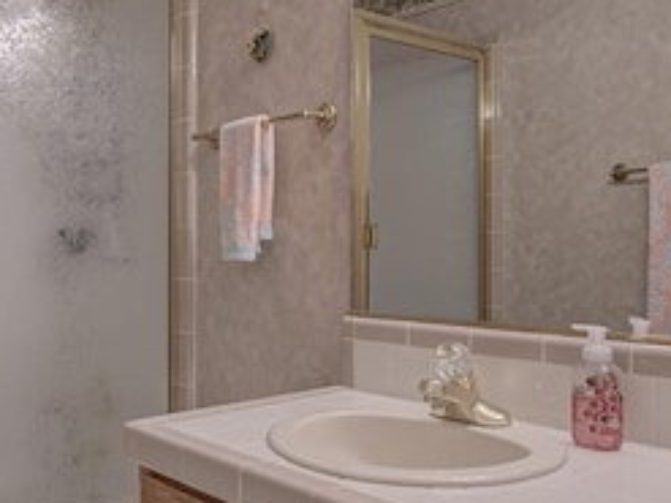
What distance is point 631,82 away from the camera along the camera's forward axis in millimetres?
1253

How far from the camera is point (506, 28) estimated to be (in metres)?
1.40

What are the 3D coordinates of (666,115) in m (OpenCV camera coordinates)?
(0.50, -0.21, 1.21)

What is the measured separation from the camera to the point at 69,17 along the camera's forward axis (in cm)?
199

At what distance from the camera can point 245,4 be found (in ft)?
6.37

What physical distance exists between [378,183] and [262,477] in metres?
0.80

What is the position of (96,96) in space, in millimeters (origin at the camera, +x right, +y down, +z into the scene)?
(-661, -427, 2038)

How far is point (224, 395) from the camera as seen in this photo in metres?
2.03

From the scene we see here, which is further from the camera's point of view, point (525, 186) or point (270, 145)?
point (270, 145)

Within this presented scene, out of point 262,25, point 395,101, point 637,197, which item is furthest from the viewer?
point 262,25

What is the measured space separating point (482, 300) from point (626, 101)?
1.37 feet

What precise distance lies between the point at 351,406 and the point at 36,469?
1003mm

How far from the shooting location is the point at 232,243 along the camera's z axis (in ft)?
5.98

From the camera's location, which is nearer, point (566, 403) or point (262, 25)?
point (566, 403)

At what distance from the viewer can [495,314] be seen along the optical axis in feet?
4.59

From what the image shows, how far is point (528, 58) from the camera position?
1369mm

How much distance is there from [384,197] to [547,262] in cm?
39

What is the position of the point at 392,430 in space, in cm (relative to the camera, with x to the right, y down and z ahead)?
(9, 31, 133)

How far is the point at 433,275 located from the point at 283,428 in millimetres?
475

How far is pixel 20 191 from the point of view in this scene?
1911 millimetres

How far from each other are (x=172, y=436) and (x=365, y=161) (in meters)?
0.75

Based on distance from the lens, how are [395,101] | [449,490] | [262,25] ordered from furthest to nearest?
1. [262,25]
2. [395,101]
3. [449,490]

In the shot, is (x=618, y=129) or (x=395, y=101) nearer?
(x=618, y=129)
